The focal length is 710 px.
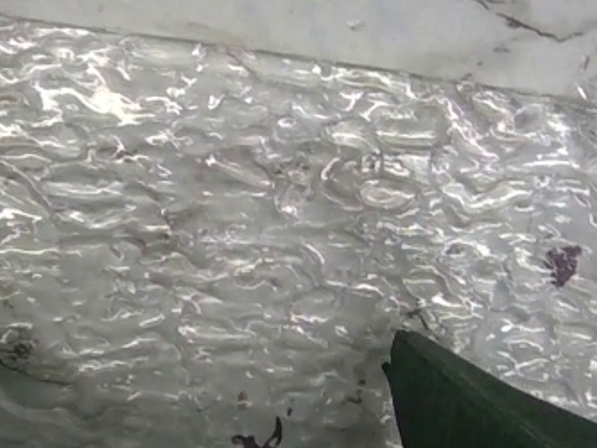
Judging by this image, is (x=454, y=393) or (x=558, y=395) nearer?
(x=454, y=393)

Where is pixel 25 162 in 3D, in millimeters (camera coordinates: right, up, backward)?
(-59, 13, -147)

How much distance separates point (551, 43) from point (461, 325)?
6.3 cm

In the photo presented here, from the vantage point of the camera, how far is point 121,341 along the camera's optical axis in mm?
150

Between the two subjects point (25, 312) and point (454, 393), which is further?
point (25, 312)

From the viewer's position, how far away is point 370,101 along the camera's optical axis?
0.155 m

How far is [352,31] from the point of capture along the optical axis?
0.506 ft

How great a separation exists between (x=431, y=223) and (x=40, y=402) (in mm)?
95

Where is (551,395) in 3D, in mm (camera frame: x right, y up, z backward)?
(56, -38, -161)

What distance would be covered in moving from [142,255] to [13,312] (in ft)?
0.103

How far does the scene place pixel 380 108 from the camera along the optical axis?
0.510 ft

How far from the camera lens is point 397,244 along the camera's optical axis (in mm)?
156

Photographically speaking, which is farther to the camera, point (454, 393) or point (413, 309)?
point (413, 309)

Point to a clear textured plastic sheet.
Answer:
(173, 223)

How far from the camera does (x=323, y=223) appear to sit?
154 millimetres

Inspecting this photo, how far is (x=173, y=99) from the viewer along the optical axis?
15.0 cm

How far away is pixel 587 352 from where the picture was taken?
16.2cm
